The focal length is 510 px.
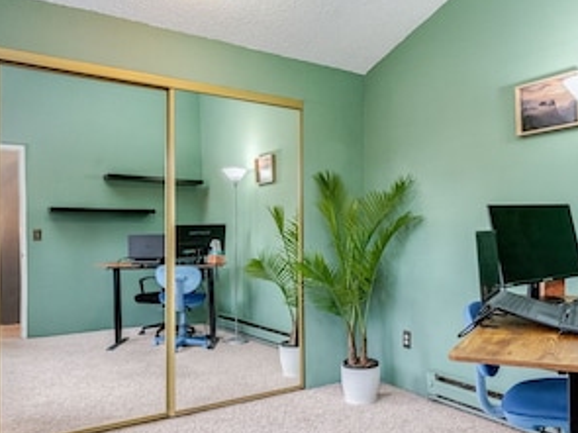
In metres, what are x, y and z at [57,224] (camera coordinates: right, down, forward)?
(-1.26, 0.05, 3.10)

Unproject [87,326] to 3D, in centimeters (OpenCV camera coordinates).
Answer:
(-116, 66, 322)

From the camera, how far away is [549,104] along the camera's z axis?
249cm

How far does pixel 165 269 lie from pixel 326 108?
62.2 inches

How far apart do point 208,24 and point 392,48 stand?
126 cm

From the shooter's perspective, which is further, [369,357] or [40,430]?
[369,357]

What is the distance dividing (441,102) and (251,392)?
229 centimetres

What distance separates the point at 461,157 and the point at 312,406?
1.83 meters

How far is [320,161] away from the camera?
367 centimetres

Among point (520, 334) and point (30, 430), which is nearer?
point (520, 334)

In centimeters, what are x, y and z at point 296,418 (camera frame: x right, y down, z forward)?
(7, 121, 300)

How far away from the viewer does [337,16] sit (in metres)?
3.19

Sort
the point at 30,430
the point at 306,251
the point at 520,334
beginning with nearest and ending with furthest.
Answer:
the point at 520,334 < the point at 30,430 < the point at 306,251

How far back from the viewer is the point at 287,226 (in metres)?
3.60

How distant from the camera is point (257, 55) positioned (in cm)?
348

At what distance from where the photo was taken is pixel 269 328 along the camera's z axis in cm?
368

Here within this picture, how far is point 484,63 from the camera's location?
289cm

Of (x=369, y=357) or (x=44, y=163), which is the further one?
(x=369, y=357)

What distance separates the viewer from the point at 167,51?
3209mm

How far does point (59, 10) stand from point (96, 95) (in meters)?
0.45

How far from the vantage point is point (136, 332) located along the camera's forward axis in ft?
10.7

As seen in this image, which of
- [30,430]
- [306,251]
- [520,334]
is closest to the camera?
[520,334]

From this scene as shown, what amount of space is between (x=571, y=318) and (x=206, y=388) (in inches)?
99.7
